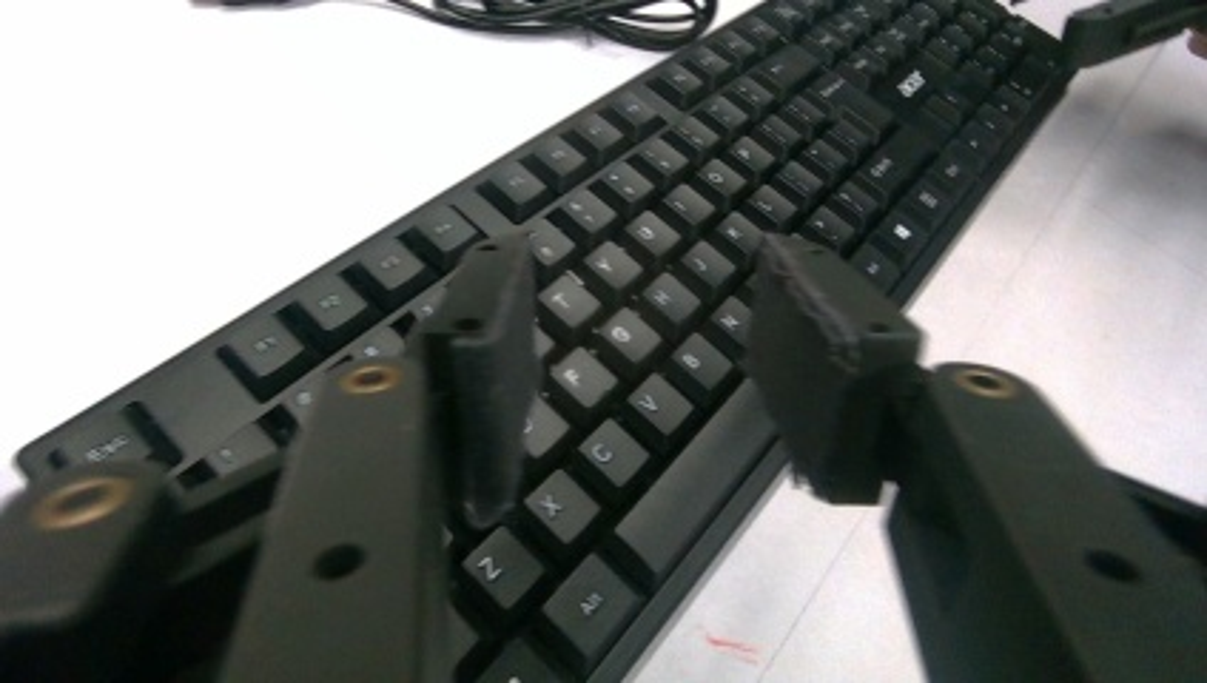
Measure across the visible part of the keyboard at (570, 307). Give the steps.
Real span ≈ 13.3 cm
Edge pixels: (485, 168), (720, 551)
Span in the image = √((720 − 485)² + (551 − 168)²) = 449 px
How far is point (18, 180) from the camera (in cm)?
18.4
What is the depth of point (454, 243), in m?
0.175
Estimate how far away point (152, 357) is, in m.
0.164
